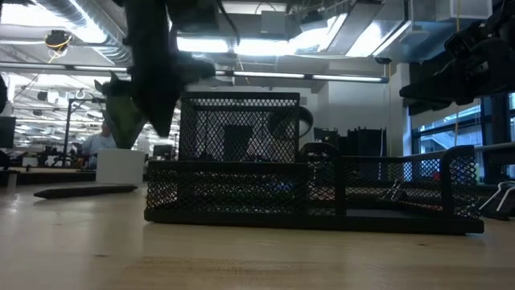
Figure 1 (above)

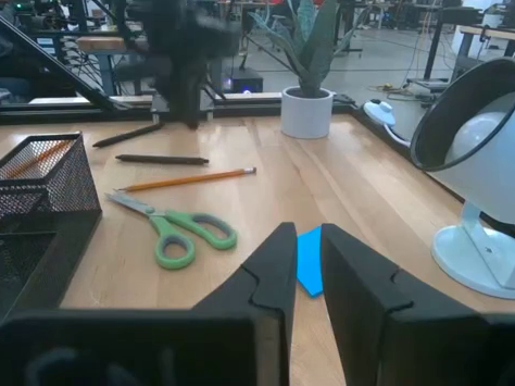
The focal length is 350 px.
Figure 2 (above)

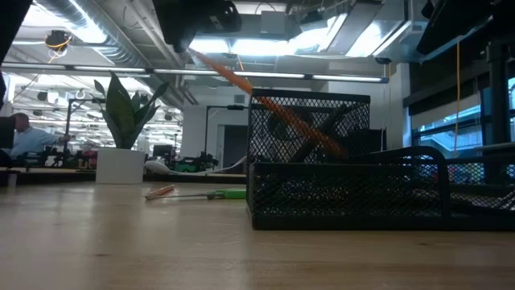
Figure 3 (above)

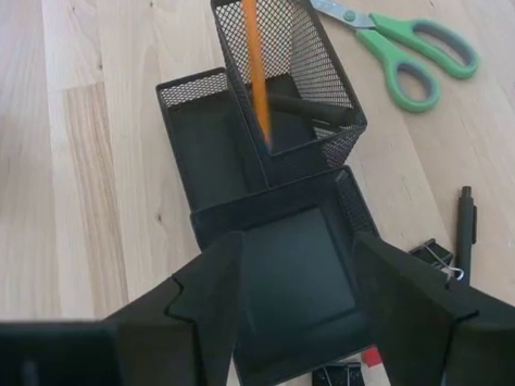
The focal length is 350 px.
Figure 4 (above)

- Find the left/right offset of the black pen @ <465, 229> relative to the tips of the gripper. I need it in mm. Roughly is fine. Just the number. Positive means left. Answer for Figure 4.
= -129
